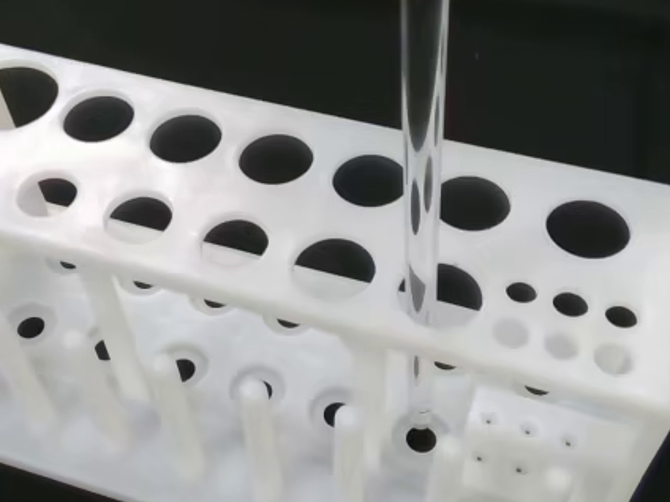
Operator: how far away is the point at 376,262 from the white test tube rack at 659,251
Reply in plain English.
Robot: The real-world distance between the white test tube rack at 659,251 and the point at 376,262 is approximately 73 millimetres.
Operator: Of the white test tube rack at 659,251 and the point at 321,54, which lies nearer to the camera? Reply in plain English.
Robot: Of the two, the white test tube rack at 659,251 and the point at 321,54, the one nearest the camera is the white test tube rack at 659,251.
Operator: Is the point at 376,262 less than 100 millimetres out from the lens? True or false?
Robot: False.
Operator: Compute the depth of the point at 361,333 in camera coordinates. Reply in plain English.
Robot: Measured from the camera, the point at 361,333 is 245 millimetres away.
